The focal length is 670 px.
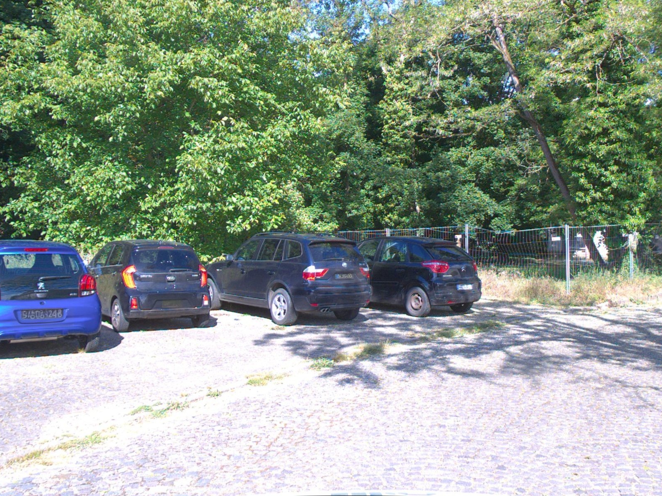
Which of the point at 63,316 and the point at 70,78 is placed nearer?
the point at 63,316

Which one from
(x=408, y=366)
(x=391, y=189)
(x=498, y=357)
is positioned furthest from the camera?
(x=391, y=189)

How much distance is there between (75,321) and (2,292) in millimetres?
954

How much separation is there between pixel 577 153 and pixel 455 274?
846cm

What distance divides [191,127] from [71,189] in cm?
431

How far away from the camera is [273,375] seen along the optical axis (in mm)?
7931

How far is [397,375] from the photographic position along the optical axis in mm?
8015

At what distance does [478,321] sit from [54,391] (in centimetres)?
882

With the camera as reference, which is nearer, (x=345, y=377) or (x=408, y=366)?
(x=345, y=377)

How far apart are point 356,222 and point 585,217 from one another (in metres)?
18.2

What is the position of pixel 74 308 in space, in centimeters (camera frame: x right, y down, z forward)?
(-335, 76, 885)

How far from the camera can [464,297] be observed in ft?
46.5

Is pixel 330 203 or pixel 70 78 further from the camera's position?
pixel 330 203

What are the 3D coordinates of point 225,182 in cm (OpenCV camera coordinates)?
(-296, -174, 1881)

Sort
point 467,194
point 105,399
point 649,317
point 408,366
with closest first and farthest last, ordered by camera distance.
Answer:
point 105,399, point 408,366, point 649,317, point 467,194

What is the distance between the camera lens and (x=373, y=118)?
144 ft

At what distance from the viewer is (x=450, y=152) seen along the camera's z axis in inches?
1552

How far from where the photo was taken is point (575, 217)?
20.8m

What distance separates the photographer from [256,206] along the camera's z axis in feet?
64.8

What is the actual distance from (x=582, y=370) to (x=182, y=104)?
1759cm

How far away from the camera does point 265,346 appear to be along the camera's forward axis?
10.2m

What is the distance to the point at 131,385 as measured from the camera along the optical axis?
7.54m

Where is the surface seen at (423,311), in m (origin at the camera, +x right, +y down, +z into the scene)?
(1.97, 1.28, 14.18)
